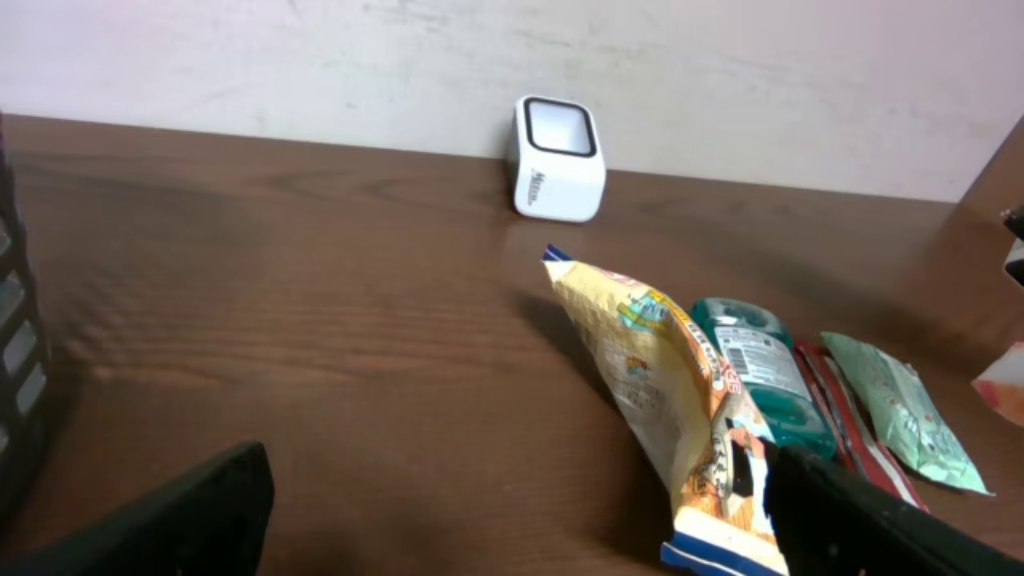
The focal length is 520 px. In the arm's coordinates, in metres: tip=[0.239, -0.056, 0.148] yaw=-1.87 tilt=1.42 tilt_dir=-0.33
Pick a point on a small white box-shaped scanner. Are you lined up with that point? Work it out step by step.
Small white box-shaped scanner: pixel (556, 159)
Where the gripper would land if it went straight down: below the image
Gap right in the image ≈ 0.058 m
Gap up in the image ≈ 0.422 m
Image right, in the arm's axes = (cos(yaw), sin(yaw)) = (cos(-1.87), sin(-1.87)) = (-0.295, -0.956)
Image up, in the arm's axes = (-sin(yaw), cos(yaw)) = (0.956, -0.295)
Move = gap right × image right + gap up × image up = 0.058 × (-0.295, -0.956) + 0.422 × (0.956, -0.295) = (0.386, -0.180) m
Target = tip + move = (0.239, -0.056) + (0.386, -0.180) = (0.625, -0.236) m
Distance to move = √(0.386² + (-0.180)²) = 0.426 m
Lined up (within 0.02 m)? 0.426 ≥ 0.02, so no
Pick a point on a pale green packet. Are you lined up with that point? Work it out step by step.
Pale green packet: pixel (912, 431)
Where the gripper would land if it went straight down: below the image
Gap right in the image ≈ 0.289 m
Gap up in the image ≈ 0.162 m
Image right, in the arm's axes = (cos(yaw), sin(yaw)) = (cos(-1.87), sin(-1.87)) = (-0.295, -0.956)
Image up, in the arm's axes = (-sin(yaw), cos(yaw)) = (0.956, -0.295)
Move = gap right × image right + gap up × image up = 0.289 × (-0.295, -0.956) + 0.162 × (0.956, -0.295) = (0.070, -0.324) m
Target = tip + move = (0.239, -0.056) + (0.070, -0.324) = (0.309, -0.380) m
Distance to move = √(0.070² + (-0.324)²) = 0.331 m
Lined up (within 0.02 m)? 0.331 ≥ 0.02, so no
